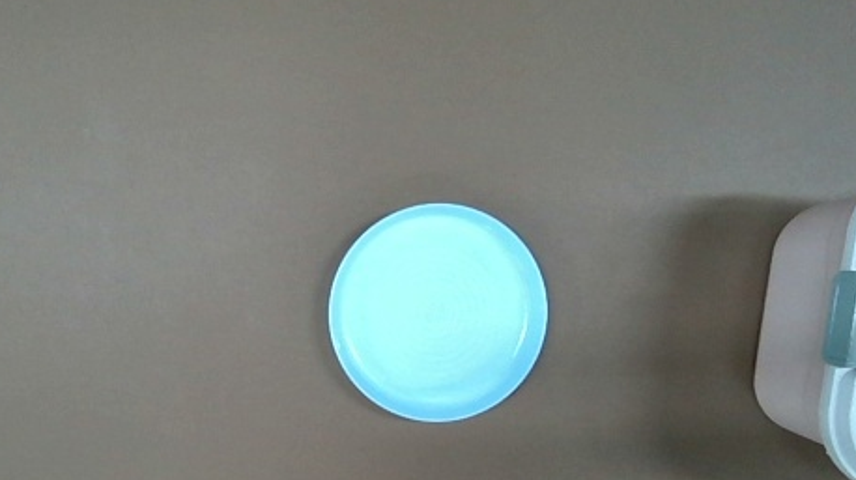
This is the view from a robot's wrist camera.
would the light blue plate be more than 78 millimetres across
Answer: Yes.
